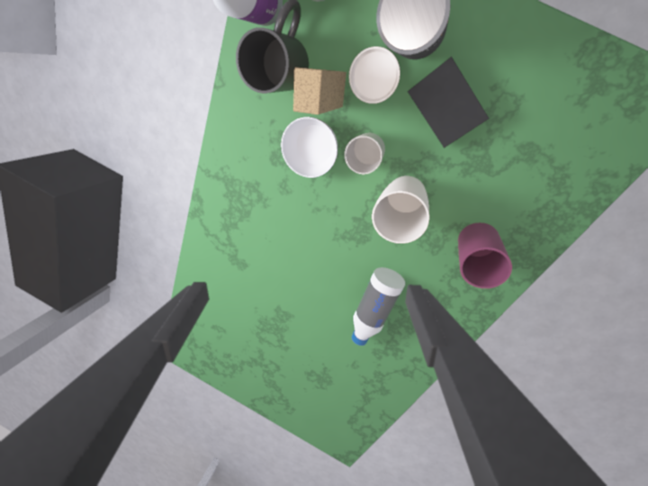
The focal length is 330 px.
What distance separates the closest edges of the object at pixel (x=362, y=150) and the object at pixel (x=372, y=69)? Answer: 3.9 cm
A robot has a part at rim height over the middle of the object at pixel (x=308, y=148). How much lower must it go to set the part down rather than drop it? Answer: 2.8 cm
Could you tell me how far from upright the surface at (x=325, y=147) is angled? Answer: 90°
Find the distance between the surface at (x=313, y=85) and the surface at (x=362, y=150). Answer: 14.6 cm
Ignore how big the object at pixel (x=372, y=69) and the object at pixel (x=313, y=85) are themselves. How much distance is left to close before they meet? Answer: 0.7 cm
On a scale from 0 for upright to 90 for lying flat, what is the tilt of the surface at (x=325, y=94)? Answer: 0°
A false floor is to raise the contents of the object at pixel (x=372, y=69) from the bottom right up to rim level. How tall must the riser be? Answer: 0.8 cm
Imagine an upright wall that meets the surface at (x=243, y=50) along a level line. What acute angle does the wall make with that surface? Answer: 1°
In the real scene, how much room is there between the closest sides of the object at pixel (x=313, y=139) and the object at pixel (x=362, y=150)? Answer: 1.6 cm
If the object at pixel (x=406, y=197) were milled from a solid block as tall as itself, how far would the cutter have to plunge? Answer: 9.3 cm
